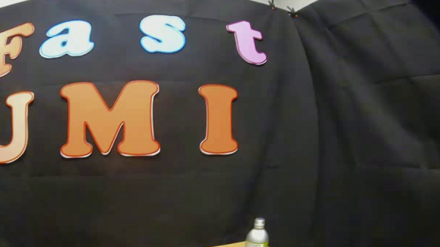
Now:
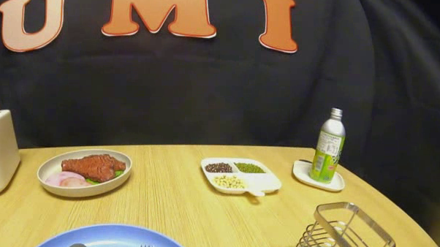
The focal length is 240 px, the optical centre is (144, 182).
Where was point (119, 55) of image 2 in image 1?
[76, 175]
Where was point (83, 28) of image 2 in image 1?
[45, 144]
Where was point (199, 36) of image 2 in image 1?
[144, 155]
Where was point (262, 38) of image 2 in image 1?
[202, 145]
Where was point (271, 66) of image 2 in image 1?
[212, 171]
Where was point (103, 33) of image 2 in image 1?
[62, 155]
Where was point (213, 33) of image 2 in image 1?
[156, 149]
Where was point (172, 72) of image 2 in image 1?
[122, 189]
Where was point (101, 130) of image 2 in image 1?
[66, 239]
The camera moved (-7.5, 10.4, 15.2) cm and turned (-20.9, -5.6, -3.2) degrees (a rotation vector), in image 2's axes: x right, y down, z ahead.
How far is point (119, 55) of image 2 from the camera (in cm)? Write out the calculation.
In image 1: (76, 175)
Lens distortion: too large to triangulate
Depth ≈ 63.7 cm
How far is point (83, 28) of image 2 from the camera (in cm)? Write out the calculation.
In image 1: (45, 144)
Lens distortion: too large to triangulate
Depth ≈ 58.7 cm
